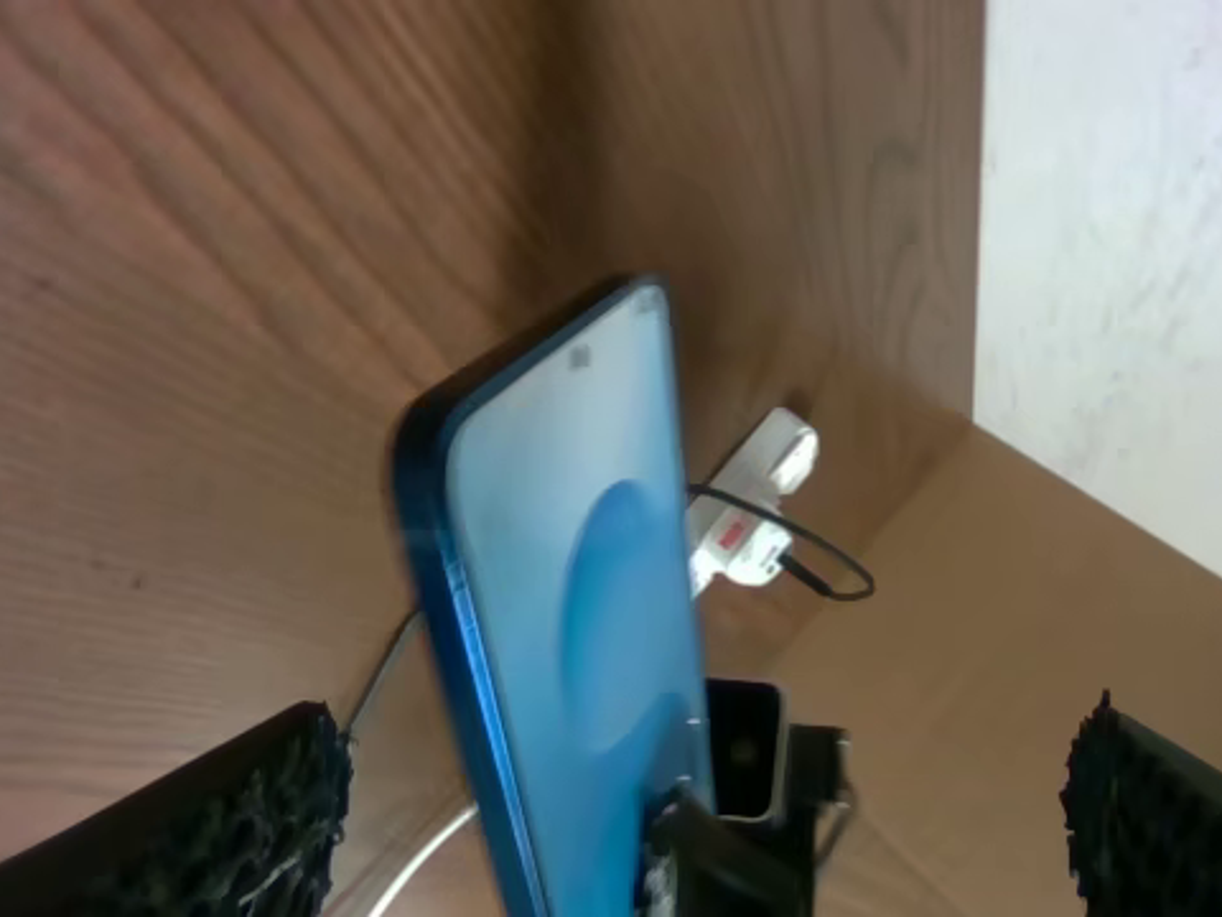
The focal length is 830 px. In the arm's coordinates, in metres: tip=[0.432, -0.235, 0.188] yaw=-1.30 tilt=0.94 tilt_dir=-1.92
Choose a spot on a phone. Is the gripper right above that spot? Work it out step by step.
Phone: at (538, 447)
Spot straight below the gripper: (23, 112)
Gap right in the image ≈ 0.014 m
Gap up in the image ≈ 0.003 m
Image right, in the arm's axes = (cos(yaw), sin(yaw)) = (cos(-1.30), sin(-1.30)) = (0.267, -0.964)
Image up, in the arm's axes = (-sin(yaw), cos(yaw)) = (0.964, 0.267)
Move = gap right · image right + gap up · image up = 0.014 · (0.267, -0.964) + 0.003 · (0.964, 0.267) = (0.007, -0.013) m
Goal = tip + move = (0.432, -0.235) + (0.007, -0.013) = (0.439, -0.248) m
Length of the move = √(0.007² + (-0.013)²) = 0.015 m
Lined up (within 0.02 m)? 0.015 < 0.02, so yes
